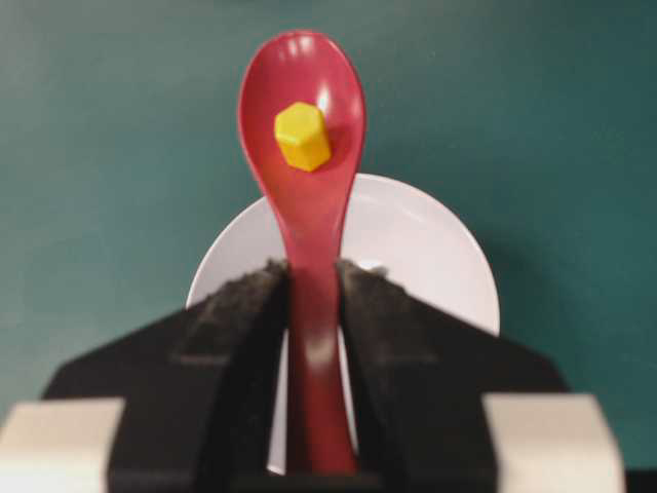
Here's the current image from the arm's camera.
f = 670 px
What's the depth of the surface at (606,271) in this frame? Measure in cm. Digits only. 37.3
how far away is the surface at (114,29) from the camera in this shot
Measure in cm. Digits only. 50.7
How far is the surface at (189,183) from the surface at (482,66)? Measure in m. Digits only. 0.207
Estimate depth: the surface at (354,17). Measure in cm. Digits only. 47.1
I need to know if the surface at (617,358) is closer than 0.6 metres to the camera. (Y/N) Y
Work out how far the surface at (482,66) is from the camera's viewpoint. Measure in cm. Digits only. 43.7
